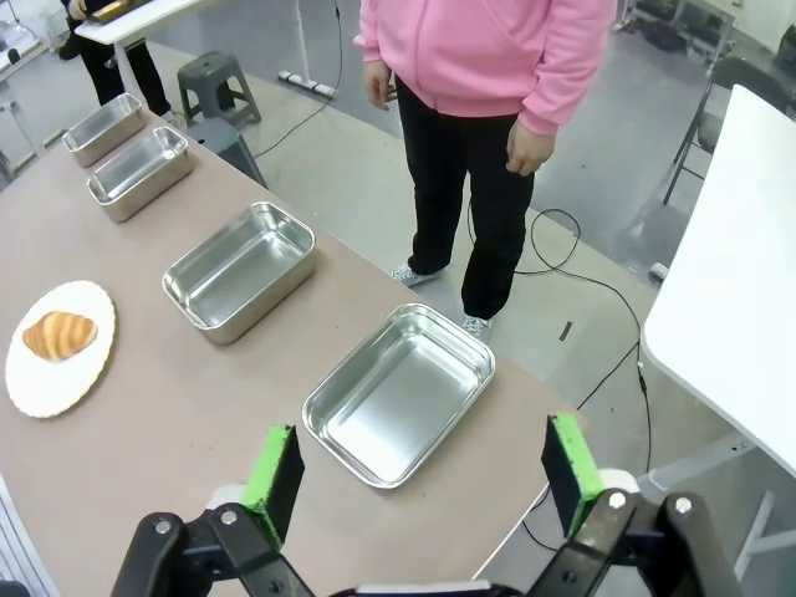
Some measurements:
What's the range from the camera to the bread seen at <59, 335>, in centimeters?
~48.9 cm
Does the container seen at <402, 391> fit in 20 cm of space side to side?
Yes
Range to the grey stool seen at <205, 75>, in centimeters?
~187.3 cm
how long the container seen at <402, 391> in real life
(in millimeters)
~185 mm
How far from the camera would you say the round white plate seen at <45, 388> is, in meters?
~0.478 m
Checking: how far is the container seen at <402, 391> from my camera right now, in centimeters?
~49.0 cm
